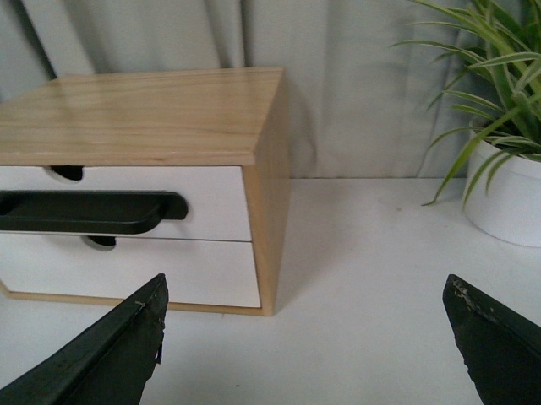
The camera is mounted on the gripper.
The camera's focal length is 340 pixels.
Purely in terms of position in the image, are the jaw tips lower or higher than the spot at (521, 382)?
higher
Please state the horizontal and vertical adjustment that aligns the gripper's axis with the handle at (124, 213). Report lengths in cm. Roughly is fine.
left by 13 / down by 8
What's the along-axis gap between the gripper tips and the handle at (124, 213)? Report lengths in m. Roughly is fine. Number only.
0.17
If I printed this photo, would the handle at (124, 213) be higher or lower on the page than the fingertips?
higher
